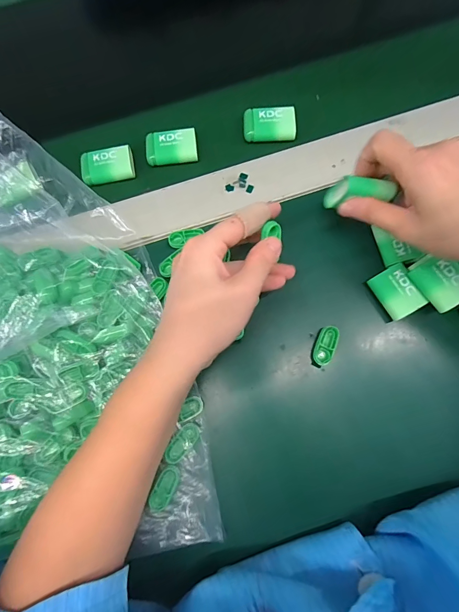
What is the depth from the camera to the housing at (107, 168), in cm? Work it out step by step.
Opposite edges: (81, 171), (133, 162)
Physical size parallel to the image plane ≈ 5.3 cm
Size in pixels = √((133 - 81)² + (171 - 162)²) = 53 px
Focal length ≈ 330 px
Depth = focal length × physical size / size in pixels = 330 × 5.3 / 53 = 33.0 cm
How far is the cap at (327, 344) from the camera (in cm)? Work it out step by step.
Opposite edges: (331, 325), (318, 367)
Physical size parallel to the image plane ≈ 3.7 cm
Size in pixels = √((331 - 318)² + (367 - 325)²) = 44 px
Depth = focal length × physical size / size in pixels = 330 × 3.7 / 44 = 27.8 cm
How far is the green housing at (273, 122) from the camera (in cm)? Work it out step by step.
Opposite edges: (243, 124), (296, 124)
Physical size parallel to the image plane ≈ 5.3 cm
Size in pixels = 296 - 243 = 53 px
Depth = focal length × physical size / size in pixels = 330 × 5.3 / 53 = 33.0 cm
